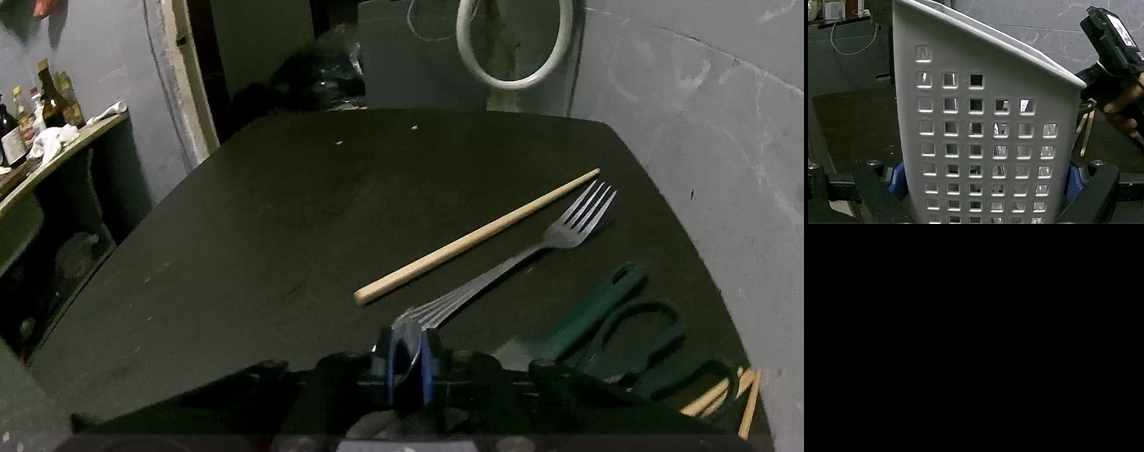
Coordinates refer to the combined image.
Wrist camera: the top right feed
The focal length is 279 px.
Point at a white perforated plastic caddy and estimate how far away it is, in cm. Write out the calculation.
Location: (983, 120)
Opposite edges: (897, 109), (1076, 110)
Size in the image = √((1076 - 897)² + (110 - 109)²) = 179 px
Real size ≈ 6.8 cm
Distance = focal length · real size / size in the image = 279 · 6.8 / 179 = 10.6 cm
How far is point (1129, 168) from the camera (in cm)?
28.5
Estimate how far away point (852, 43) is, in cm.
106.8
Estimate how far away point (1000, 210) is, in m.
0.11
